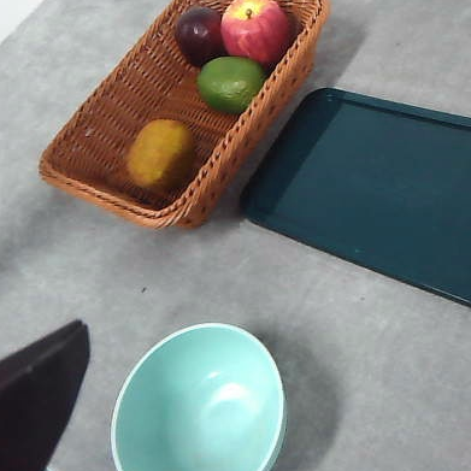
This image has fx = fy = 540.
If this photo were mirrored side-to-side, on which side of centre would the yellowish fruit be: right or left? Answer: right
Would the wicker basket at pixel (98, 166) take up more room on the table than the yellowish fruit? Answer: yes
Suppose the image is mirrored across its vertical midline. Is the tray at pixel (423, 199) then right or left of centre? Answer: left
